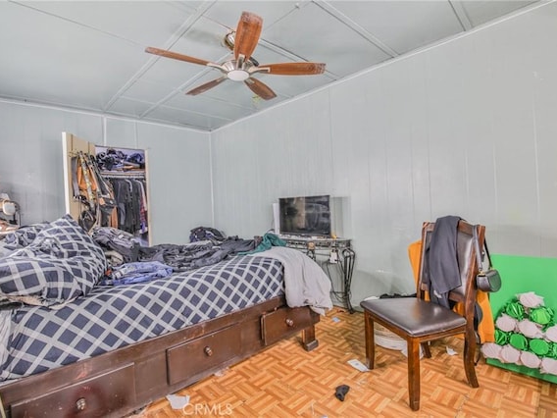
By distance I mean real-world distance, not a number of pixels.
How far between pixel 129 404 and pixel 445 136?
3.04m

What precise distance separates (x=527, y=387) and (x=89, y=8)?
384 centimetres

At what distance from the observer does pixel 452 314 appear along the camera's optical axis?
1793mm

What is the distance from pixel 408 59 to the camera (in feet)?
9.21

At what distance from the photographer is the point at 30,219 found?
11.2 ft

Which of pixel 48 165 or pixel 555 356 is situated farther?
pixel 48 165

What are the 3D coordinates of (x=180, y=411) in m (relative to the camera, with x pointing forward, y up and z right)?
(1.65, -1.19, -0.58)

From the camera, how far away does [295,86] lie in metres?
3.42

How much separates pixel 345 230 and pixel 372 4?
7.00 ft

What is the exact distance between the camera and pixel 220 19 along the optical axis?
215 centimetres

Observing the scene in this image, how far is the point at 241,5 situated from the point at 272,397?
2.65 meters

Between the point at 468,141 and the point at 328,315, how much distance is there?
2.13 m

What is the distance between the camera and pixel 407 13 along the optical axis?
220cm

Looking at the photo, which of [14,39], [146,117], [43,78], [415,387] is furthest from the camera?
[146,117]

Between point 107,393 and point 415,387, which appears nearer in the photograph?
point 107,393

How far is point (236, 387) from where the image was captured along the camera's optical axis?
1875mm

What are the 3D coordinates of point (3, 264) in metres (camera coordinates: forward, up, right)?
(1.11, -0.23, -1.13)

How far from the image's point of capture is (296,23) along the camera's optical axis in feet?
7.33

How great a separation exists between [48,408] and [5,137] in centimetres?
356

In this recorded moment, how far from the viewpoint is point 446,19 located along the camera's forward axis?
7.55 feet

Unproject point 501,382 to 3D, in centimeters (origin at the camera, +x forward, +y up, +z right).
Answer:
(190, -112, 144)

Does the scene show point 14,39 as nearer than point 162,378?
No

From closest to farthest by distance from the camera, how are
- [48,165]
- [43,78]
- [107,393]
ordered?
[107,393] → [43,78] → [48,165]
